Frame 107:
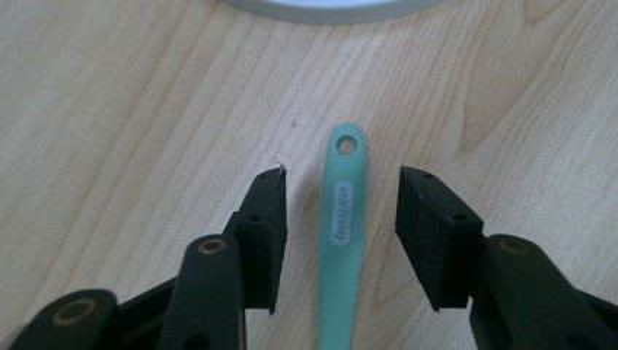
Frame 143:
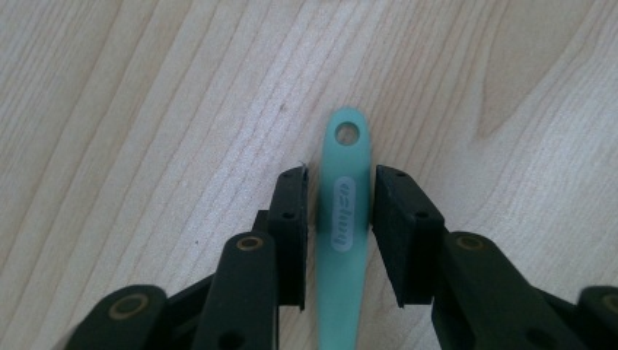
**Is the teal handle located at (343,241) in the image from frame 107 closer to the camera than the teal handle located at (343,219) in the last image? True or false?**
false

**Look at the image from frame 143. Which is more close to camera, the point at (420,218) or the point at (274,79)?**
the point at (420,218)

